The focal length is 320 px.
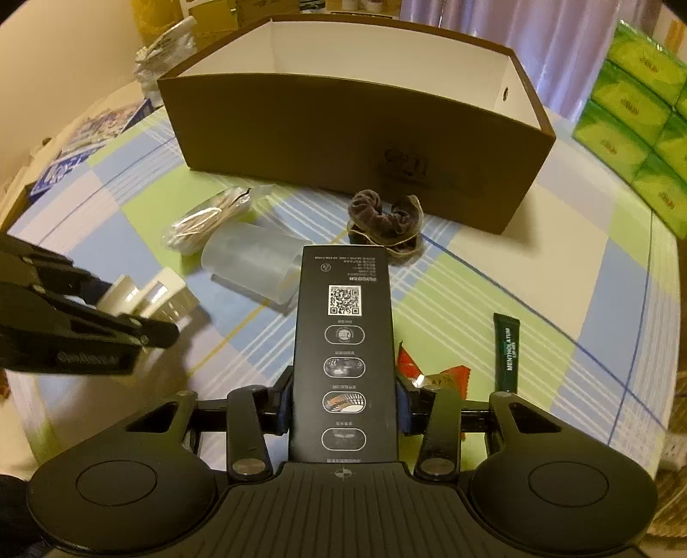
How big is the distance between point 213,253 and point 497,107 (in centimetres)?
39.6

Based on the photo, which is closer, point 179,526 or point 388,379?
point 179,526

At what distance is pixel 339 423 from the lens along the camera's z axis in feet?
0.356

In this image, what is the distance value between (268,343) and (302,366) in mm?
107

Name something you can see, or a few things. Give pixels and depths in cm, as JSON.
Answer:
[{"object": "brown cardboard box", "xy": [344, 125], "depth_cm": 22.2}, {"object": "long black carton", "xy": [346, 344], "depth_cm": 12.5}, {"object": "green tube", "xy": [507, 350], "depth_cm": 21.1}, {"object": "red wrapper", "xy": [456, 377], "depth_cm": 19.6}]

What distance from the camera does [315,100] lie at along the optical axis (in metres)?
0.207

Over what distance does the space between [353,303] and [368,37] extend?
40.3 cm

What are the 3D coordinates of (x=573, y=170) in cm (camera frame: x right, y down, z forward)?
(32.3, -17.7, 33.8)

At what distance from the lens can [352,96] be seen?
197 mm

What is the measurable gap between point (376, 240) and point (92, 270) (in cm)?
27.0

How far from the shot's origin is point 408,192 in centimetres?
26.5

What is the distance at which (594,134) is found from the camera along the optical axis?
0.346 m

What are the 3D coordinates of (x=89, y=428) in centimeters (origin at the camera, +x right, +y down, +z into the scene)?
(-19.7, 10.2, 17.6)

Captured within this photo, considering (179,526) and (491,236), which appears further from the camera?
(491,236)

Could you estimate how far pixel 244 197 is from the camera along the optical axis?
230 mm

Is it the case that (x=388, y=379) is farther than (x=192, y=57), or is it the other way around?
(x=192, y=57)

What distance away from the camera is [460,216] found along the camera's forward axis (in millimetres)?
270

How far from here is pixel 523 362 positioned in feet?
0.708
